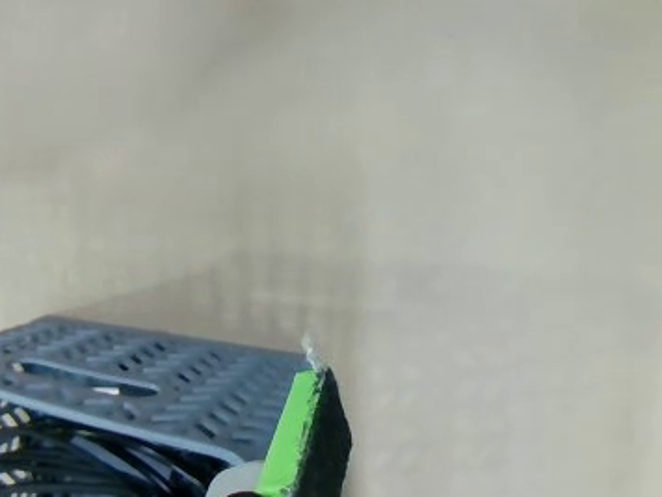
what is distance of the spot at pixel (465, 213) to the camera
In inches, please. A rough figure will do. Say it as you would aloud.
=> Twelve inches.
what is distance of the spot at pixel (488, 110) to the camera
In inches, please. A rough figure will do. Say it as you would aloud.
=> Twelve inches.
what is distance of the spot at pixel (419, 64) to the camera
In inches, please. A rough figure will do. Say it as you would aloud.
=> Twelve inches.
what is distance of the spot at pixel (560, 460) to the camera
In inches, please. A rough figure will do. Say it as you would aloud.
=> Thirteen inches.
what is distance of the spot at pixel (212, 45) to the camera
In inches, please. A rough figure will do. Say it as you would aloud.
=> Thirteen inches.
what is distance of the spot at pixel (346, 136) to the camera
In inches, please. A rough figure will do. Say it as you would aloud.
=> Thirteen inches.
